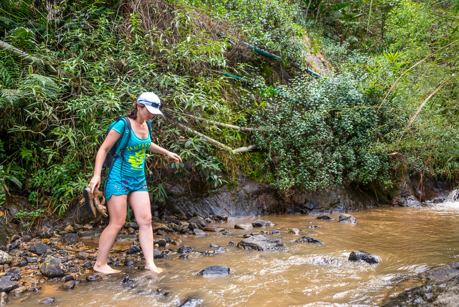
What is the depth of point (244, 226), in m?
5.16
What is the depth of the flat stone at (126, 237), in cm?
430.3
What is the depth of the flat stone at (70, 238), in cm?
388.5
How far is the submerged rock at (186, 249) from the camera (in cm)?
371.9
